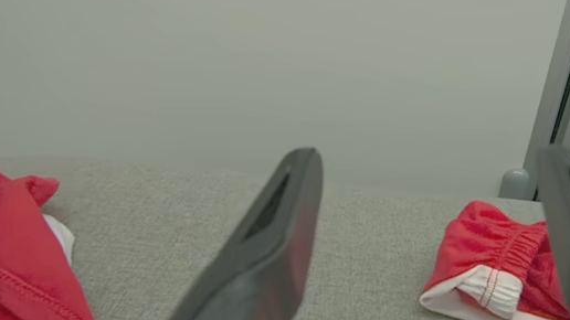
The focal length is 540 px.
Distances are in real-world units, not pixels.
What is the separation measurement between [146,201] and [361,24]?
0.38 m

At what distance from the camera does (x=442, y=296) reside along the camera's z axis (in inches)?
11.44

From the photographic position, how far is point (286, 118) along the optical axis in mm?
747

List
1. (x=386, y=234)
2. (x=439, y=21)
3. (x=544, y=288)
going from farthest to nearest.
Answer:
(x=439, y=21) > (x=386, y=234) > (x=544, y=288)

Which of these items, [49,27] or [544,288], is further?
[49,27]

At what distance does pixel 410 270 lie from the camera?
1.071ft

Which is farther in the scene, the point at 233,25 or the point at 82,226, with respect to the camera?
the point at 233,25

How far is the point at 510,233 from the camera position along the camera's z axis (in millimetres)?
284

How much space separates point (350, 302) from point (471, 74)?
46.0 centimetres

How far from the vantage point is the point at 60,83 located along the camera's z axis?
780 mm

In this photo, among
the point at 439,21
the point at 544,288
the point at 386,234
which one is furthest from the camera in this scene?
the point at 439,21

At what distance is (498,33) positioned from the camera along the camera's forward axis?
639 millimetres

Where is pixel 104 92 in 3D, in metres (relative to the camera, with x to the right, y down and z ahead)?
(-0.223, -0.088, 0.775)

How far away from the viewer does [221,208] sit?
39.6cm

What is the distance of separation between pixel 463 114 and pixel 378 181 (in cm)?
15.4

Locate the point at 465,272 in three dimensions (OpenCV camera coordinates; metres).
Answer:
(0.091, 0.059, 0.268)

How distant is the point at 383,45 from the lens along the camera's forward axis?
675 mm

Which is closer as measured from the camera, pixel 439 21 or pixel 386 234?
pixel 386 234

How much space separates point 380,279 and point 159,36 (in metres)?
0.51

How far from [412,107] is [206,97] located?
0.881 feet

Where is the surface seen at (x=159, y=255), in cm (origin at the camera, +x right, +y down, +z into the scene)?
(-6.8, 5.4, 34.3)

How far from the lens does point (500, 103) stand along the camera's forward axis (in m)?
0.68

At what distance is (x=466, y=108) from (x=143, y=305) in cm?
51.4
